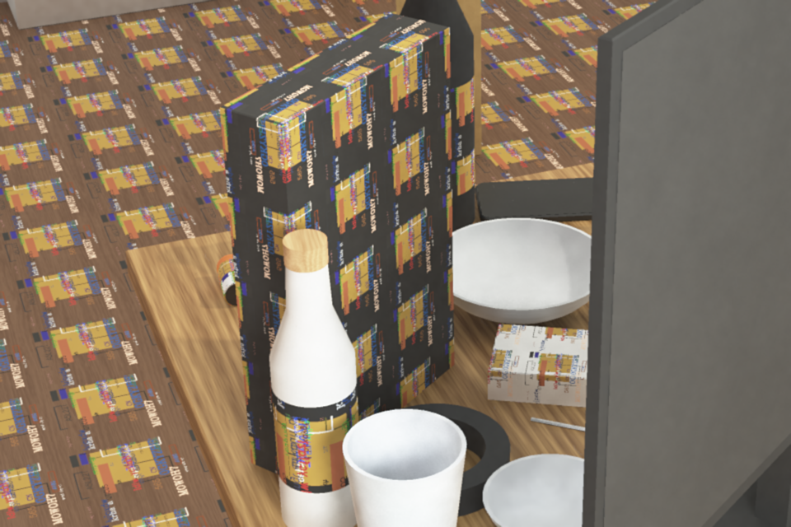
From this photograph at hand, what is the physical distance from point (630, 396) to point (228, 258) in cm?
68.7

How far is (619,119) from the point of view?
82.6 cm

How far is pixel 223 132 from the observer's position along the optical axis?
119.0 centimetres

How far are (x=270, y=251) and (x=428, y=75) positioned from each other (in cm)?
18.6

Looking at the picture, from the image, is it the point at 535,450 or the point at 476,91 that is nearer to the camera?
the point at 535,450

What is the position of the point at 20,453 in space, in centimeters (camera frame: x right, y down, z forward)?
(-53.5, 27.1, 247.6)

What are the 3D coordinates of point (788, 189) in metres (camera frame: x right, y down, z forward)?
(0.231, -0.043, 1.021)

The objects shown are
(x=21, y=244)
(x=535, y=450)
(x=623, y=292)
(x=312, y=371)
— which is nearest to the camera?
(x=623, y=292)

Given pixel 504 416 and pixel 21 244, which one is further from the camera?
pixel 21 244

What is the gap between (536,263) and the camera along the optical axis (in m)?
1.566

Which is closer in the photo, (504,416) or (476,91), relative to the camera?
(504,416)

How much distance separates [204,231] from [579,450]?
1.756m

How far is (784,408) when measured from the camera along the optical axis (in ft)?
3.700

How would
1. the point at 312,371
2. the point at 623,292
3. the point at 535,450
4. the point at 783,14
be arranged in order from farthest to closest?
the point at 535,450
the point at 312,371
the point at 783,14
the point at 623,292

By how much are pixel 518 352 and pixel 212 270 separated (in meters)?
0.331

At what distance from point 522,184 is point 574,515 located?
0.509 m

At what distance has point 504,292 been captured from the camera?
1533 mm

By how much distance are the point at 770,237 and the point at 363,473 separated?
0.308 metres

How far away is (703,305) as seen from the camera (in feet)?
3.188

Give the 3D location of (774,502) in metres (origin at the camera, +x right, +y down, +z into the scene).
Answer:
(0.269, 0.170, 1.230)

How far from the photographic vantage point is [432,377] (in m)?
1.419

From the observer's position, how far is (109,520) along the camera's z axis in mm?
2340

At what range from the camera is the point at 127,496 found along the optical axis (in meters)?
2.382
